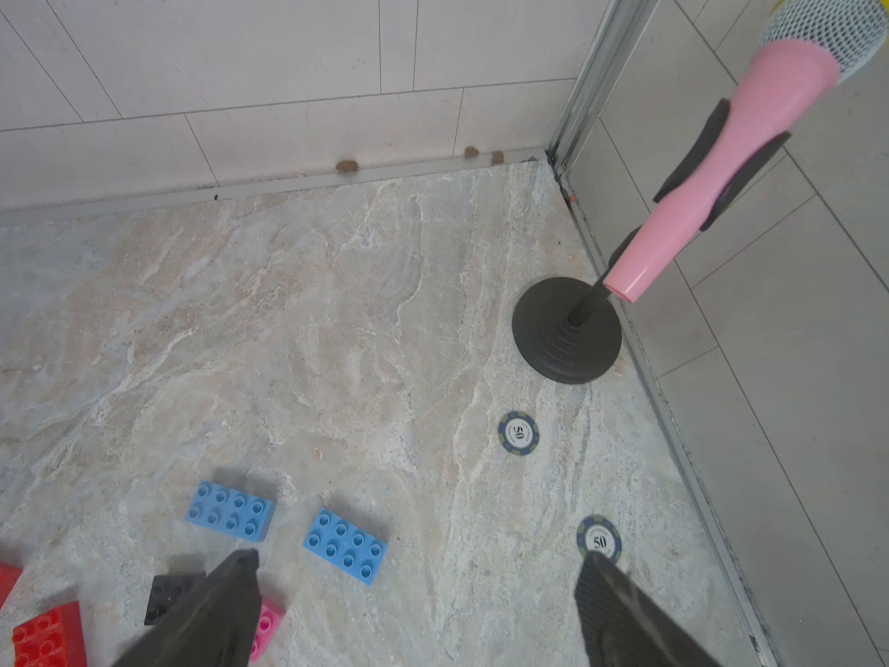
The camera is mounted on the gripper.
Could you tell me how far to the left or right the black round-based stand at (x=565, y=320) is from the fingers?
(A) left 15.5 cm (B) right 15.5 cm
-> B
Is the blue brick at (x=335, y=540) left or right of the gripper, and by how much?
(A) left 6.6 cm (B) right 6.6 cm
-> A
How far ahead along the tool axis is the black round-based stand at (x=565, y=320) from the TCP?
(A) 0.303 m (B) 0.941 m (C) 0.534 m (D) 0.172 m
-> A
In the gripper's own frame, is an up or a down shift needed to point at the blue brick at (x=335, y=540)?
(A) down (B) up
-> A
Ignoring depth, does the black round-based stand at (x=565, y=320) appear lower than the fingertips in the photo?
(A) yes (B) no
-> B
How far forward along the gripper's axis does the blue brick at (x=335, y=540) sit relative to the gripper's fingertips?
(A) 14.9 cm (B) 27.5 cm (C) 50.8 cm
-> A
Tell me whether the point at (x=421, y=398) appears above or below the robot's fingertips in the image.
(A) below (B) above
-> B
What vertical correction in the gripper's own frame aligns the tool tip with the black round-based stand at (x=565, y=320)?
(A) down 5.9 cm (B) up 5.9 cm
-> A
